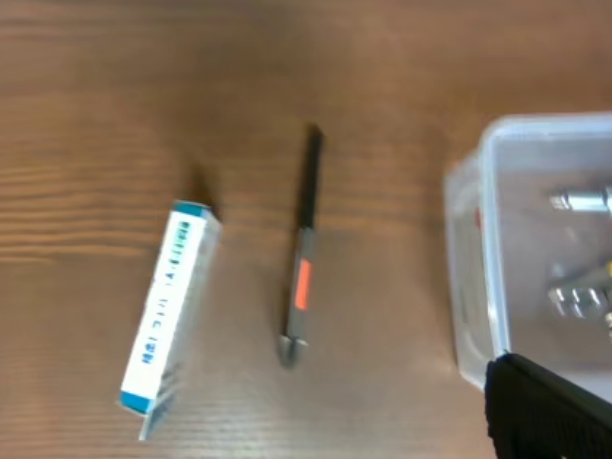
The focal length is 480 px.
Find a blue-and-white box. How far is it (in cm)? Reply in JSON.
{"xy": [193, 228], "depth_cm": 30.9}
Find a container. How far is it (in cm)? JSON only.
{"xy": [520, 243], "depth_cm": 37.9}
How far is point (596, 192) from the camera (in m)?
0.37
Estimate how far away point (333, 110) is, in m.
0.40
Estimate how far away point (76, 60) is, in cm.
41.1
